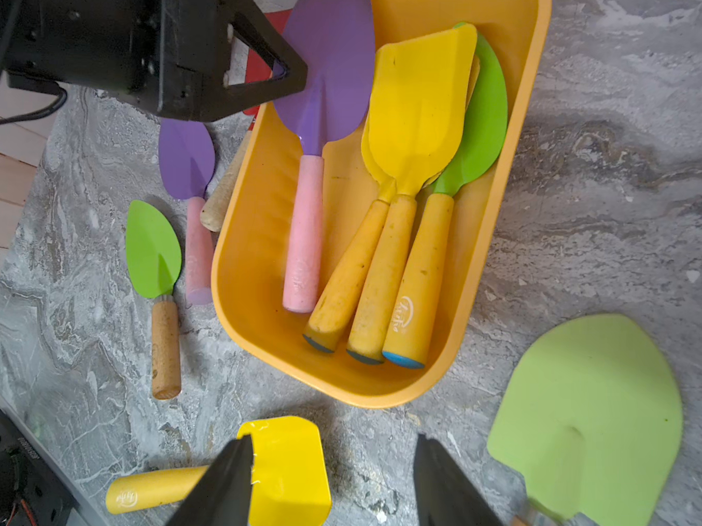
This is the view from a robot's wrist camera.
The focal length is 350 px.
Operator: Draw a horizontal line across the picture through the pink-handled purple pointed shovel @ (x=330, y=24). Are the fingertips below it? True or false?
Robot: True.
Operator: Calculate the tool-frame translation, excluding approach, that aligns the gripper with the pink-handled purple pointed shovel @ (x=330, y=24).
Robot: Left by 0.2 inches, up by 4.5 inches.
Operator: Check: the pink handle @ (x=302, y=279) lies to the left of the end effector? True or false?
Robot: True.
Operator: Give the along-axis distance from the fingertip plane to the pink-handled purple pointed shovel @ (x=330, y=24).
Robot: 7.8 inches.
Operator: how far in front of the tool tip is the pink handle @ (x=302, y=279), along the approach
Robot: 5.8 inches.
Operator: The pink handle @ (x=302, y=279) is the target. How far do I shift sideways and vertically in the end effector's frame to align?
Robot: Left by 1.0 inches, down by 1.2 inches.
